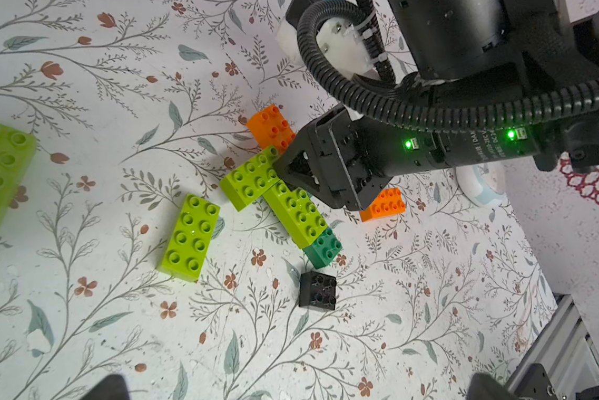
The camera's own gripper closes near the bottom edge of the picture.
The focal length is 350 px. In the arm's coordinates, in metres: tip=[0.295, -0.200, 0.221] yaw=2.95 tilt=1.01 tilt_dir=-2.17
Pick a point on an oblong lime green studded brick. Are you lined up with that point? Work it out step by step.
Oblong lime green studded brick: pixel (182, 263)
Where the gripper would land, going straight down: (146, 372)
Gap right in the image ≈ 0.011 m
Gap up in the image ≈ 0.075 m
Image right, in the arm's axes = (cos(yaw), sin(yaw)) = (cos(2.95), sin(2.95)) = (-0.982, 0.190)
Image up, in the arm's axes = (-sin(yaw), cos(yaw)) = (-0.190, -0.982)
Move = gap right · image right + gap up · image up = 0.011 · (-0.982, 0.190) + 0.075 · (-0.190, -0.982) = (-0.025, -0.072) m
New position = tip + move = (0.295, -0.200) + (-0.025, -0.072) = (0.270, -0.272) m
Distance to move = √((-0.025)² + (-0.072)²) = 0.076 m
Lined up (within 0.02 m)? 0.076 ≥ 0.02, so no
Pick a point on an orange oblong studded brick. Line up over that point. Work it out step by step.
Orange oblong studded brick: pixel (389, 206)
Where the gripper would land, going straight down: (146, 372)
Gap right in the image ≈ 0.254 m
Gap up in the image ≈ 0.173 m
Image right, in the arm's axes = (cos(yaw), sin(yaw)) = (cos(2.95), sin(2.95)) = (-0.982, 0.190)
Image up, in the arm's axes = (-sin(yaw), cos(yaw)) = (-0.190, -0.982)
Move = gap right · image right + gap up · image up = 0.254 · (-0.982, 0.190) + 0.173 · (-0.190, -0.982) = (-0.282, -0.122) m
New position = tip + move = (0.295, -0.200) + (-0.282, -0.122) = (0.013, -0.322) m
Distance to move = √((-0.282)² + (-0.122)²) = 0.307 m
Lined up before the move (within 0.02 m)? 0.307 ≥ 0.02, so no
